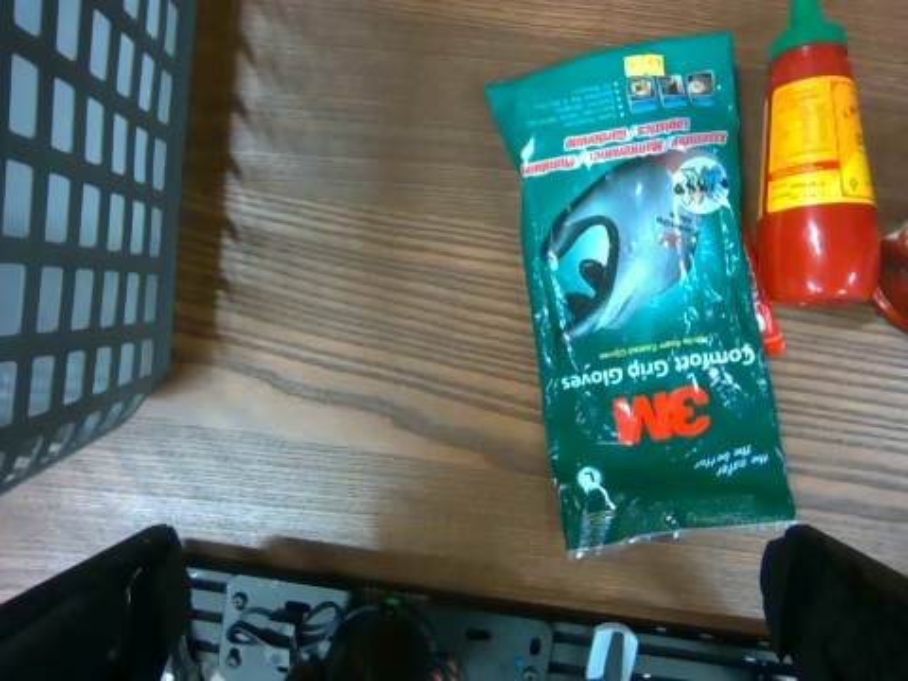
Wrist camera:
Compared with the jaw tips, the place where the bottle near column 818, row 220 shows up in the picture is higher.
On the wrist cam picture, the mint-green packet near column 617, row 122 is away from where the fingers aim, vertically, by 1.3 inches up.
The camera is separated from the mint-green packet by 13.4 inches.
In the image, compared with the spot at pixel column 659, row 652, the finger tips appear higher.
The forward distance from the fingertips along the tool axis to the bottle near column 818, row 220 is 9.8 inches.
